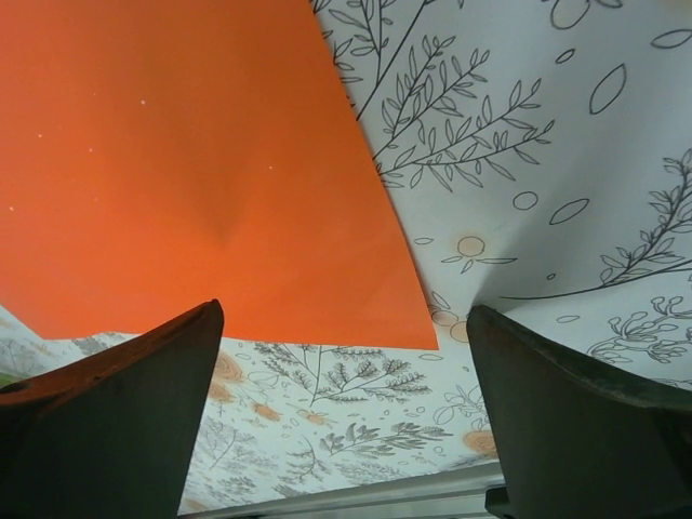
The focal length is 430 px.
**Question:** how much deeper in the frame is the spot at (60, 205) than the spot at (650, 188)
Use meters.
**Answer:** 0.08

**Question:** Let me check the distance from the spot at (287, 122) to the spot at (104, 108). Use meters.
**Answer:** 0.06

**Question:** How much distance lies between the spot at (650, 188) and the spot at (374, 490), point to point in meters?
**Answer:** 0.29

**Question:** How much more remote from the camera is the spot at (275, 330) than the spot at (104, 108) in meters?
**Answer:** 0.06

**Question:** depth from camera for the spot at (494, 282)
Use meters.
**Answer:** 0.14

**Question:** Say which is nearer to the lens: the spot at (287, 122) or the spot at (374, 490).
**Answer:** spot at (287, 122)

